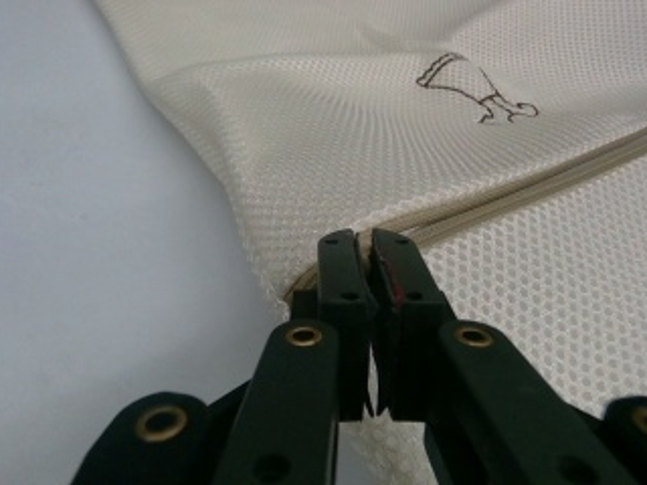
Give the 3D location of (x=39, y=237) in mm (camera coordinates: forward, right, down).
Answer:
(197, -129, -2)

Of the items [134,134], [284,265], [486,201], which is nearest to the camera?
[284,265]

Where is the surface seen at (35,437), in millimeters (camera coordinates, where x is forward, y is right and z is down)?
(151, -101, 68)

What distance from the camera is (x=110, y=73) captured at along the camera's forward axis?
271 mm

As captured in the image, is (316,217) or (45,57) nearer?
(316,217)

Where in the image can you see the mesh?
(417, 152)

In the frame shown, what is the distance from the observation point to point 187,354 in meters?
0.177

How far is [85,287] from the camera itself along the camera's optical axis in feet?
0.613

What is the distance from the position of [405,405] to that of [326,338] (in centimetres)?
2.2

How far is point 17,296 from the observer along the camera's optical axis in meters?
0.180

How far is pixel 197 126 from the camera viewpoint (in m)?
0.228

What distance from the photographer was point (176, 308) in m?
0.188

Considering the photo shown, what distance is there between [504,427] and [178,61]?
286 millimetres

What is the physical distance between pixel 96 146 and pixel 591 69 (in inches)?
12.85

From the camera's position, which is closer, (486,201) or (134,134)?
(486,201)

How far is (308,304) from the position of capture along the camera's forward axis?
9.4 centimetres

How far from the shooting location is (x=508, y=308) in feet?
0.575

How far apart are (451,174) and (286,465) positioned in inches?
6.79
